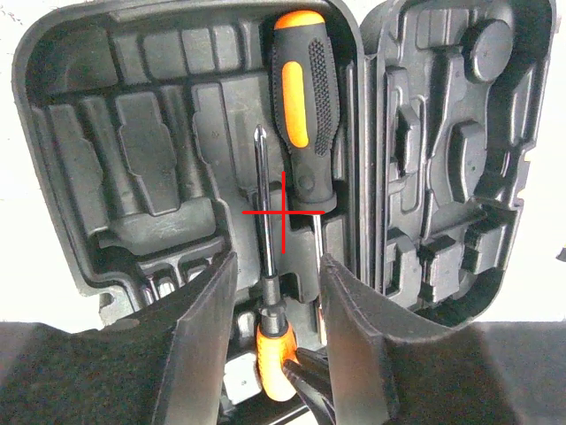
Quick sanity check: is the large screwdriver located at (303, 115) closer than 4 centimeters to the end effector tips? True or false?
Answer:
false
